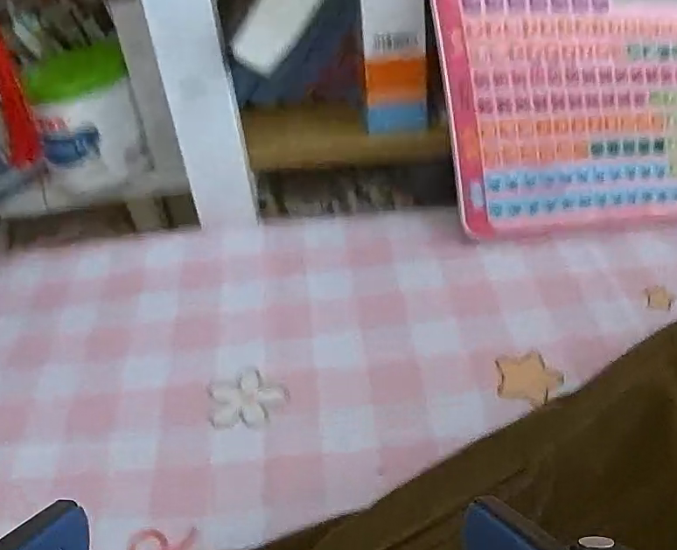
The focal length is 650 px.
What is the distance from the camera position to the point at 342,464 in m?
0.283

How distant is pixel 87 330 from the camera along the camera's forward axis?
1.206 ft

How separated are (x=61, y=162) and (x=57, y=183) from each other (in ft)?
0.084

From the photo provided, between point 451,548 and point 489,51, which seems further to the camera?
point 489,51

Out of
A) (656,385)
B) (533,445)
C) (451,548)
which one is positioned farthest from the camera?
(656,385)

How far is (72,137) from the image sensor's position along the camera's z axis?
0.450 meters

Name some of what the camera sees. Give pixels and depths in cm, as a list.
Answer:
- pink checked counter [205, 316]: 36.9 cm

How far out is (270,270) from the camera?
395 millimetres

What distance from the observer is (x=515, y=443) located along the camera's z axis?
240mm

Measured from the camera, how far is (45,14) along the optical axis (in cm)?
50.2

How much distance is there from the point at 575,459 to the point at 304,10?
10.59 inches

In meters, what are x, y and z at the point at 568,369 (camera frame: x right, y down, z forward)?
(0.117, 0.045, 0.316)

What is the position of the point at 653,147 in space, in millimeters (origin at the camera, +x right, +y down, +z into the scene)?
(209, -88, 393)

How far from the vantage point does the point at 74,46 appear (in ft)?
1.675

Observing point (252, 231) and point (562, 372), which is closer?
point (562, 372)

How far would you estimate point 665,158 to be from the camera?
1.297 feet

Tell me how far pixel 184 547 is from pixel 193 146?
0.250 metres

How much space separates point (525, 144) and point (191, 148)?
207 millimetres
